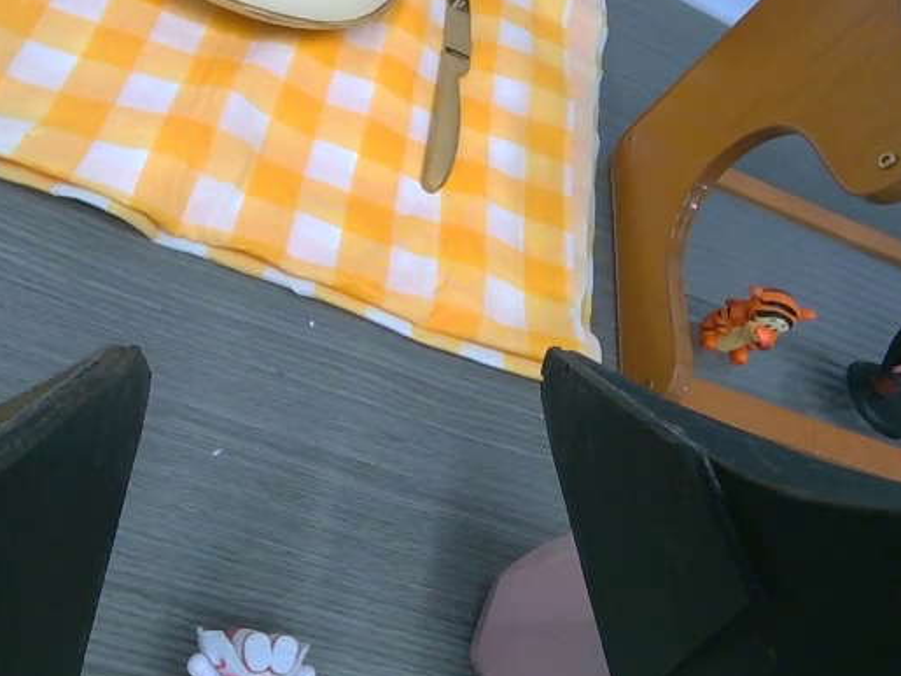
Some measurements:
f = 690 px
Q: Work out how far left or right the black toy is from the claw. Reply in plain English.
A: Estimate: 29.7 centimetres to the right.
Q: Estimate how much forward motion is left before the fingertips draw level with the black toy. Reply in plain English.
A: Around 11.8 centimetres to go.
